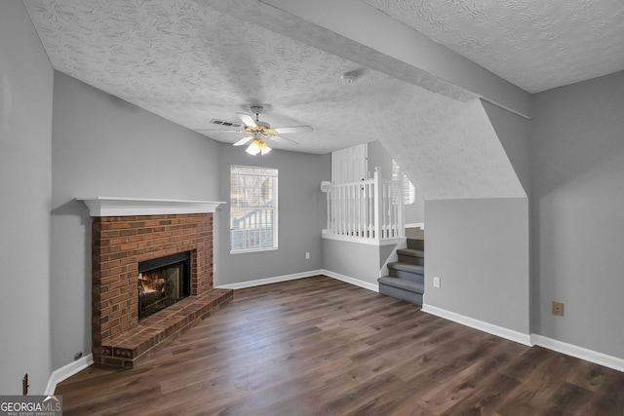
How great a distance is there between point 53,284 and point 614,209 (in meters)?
4.55

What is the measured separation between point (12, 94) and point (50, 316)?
5.28 ft

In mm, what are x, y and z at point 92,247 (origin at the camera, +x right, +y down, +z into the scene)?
(-1914, 348, 2541)

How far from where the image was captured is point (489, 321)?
123 inches

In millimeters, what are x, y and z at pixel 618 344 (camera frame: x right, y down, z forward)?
(2533, 1127, 2410)

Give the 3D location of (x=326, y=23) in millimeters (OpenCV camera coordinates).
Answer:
(66, -866, 1372)

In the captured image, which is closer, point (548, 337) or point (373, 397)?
point (373, 397)

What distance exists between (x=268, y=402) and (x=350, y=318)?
1702mm

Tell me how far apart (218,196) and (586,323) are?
15.0 feet

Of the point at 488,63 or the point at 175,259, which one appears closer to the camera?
the point at 488,63

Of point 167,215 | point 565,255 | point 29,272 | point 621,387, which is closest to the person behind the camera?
point 29,272

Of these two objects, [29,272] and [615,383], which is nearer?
[29,272]

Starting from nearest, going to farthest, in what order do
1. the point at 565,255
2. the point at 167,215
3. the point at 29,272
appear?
the point at 29,272, the point at 565,255, the point at 167,215

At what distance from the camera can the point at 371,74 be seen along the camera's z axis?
2389 mm

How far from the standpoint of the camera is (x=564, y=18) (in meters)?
1.66

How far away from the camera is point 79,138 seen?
2.48 metres

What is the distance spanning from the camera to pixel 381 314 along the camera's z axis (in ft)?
11.9

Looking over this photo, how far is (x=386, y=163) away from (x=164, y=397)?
5.36 m

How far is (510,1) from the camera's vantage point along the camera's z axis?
152 centimetres

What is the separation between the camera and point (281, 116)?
3.47 metres

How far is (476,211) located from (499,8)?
215cm

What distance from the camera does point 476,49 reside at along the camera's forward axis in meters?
2.02

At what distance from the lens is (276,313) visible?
3.68 m
